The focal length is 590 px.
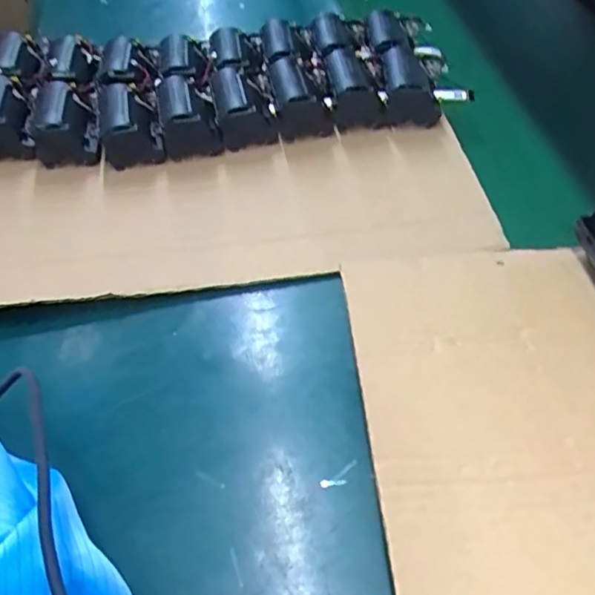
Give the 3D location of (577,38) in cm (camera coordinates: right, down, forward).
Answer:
(31.3, -28.9, 65.4)

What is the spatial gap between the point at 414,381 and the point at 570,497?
0.283ft

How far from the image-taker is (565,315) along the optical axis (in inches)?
12.95

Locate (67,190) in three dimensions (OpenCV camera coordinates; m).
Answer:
(-0.186, -0.087, 0.473)

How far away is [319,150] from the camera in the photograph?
479 mm

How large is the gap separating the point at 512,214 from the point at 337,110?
0.543 ft

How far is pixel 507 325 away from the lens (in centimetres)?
32.3

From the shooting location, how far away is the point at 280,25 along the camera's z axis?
51.8cm

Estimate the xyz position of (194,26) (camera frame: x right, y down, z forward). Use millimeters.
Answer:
(-103, -273, 588)

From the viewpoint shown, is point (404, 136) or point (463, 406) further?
point (404, 136)

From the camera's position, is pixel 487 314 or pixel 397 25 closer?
pixel 487 314

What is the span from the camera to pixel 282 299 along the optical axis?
40.3 cm

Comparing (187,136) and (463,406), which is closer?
(463,406)

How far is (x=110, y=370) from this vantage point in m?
0.383

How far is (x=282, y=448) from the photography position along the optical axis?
13.33 inches

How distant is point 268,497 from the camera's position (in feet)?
1.060

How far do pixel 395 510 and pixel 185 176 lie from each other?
315mm

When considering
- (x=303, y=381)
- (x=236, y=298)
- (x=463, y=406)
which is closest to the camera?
(x=463, y=406)

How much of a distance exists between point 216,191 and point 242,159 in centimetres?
4.3

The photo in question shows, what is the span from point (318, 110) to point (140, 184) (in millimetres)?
156

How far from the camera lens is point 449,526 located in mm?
254

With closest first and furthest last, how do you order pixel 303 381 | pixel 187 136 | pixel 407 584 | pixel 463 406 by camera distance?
pixel 407 584, pixel 463 406, pixel 303 381, pixel 187 136

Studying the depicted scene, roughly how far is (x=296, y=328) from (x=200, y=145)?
180 mm
